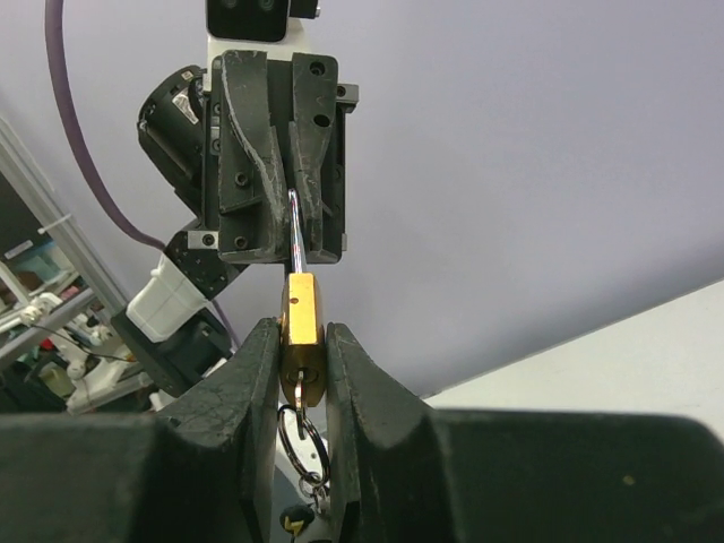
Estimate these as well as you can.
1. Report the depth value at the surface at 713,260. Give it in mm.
842 millimeters
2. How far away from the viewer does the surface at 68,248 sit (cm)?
69.5 centimeters
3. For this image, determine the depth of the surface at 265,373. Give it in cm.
9.8 centimeters
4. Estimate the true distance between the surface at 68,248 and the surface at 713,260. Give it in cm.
101.3 centimeters
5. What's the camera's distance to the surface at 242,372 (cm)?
9.7 centimeters
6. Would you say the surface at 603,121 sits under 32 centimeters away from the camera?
nope
